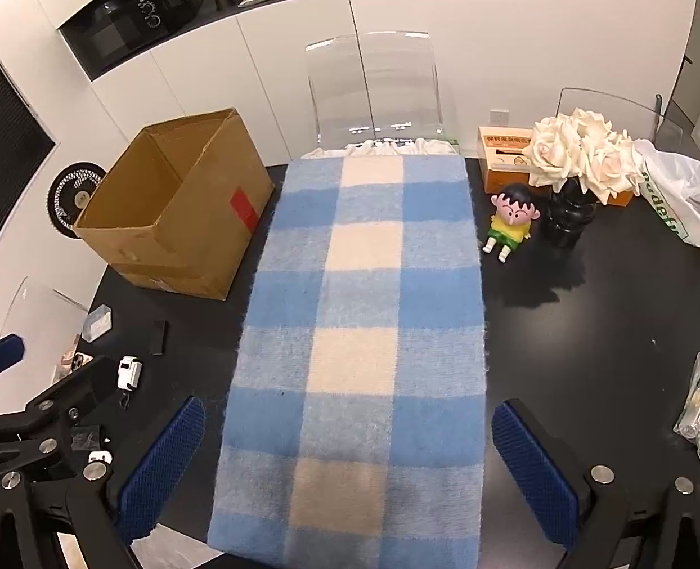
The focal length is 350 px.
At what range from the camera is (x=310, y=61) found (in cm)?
97.0

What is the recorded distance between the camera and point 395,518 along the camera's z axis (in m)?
0.374

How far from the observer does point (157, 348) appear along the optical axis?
0.566 metres

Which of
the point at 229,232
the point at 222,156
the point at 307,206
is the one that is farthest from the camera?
the point at 307,206

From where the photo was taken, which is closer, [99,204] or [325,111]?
[99,204]

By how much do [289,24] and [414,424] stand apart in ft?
4.282

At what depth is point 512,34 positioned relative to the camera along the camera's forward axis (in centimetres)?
92.5

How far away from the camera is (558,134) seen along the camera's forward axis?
36.7 cm

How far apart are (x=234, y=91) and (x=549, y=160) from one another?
1.328m

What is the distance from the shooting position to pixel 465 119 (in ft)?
4.313

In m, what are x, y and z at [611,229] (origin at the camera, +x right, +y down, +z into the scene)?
(0.504, -0.111, 0.523)

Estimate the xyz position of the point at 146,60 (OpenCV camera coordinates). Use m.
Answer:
(-0.865, -0.973, 1.062)

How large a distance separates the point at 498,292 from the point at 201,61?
1388 millimetres

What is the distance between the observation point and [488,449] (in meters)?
0.399

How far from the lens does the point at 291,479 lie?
16.63 inches

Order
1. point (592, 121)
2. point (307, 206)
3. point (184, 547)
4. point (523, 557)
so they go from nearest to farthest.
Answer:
point (523, 557), point (592, 121), point (307, 206), point (184, 547)

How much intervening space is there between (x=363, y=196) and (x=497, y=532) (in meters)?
0.608

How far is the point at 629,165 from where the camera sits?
1.116 ft

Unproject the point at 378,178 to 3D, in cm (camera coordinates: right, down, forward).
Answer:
(5.8, -21.3, 67.1)

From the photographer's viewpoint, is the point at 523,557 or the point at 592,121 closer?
the point at 523,557

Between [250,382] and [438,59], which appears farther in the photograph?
[438,59]

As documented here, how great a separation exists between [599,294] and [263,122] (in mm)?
1442

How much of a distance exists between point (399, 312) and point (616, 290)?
1.272ft
